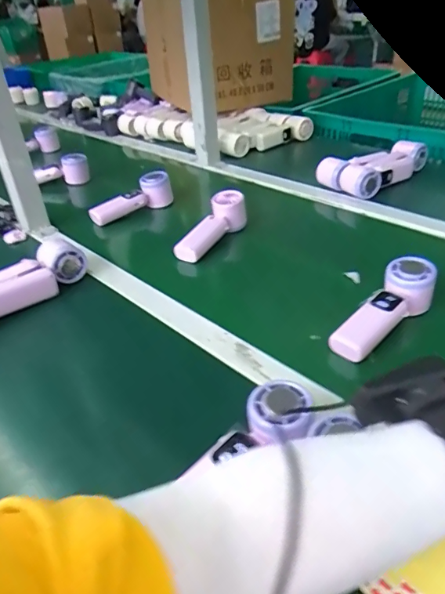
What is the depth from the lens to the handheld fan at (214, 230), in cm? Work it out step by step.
Edge pixels: (241, 192), (187, 262)
Real size across the line of sight ≈ 14.9 cm
Size in pixels = √((241 - 187)² + (262 - 192)²) = 88 px
Focal length ≈ 450 px
Depth = focal length × real size / size in pixels = 450 × 14.9 / 88 = 76.2 cm
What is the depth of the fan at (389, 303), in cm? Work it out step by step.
Edge pixels: (429, 260), (347, 360)
Real size across the line of sight ≈ 15.6 cm
Size in pixels = √((429 - 347)² + (360 - 260)²) = 129 px
Depth = focal length × real size / size in pixels = 450 × 15.6 / 129 = 54.4 cm
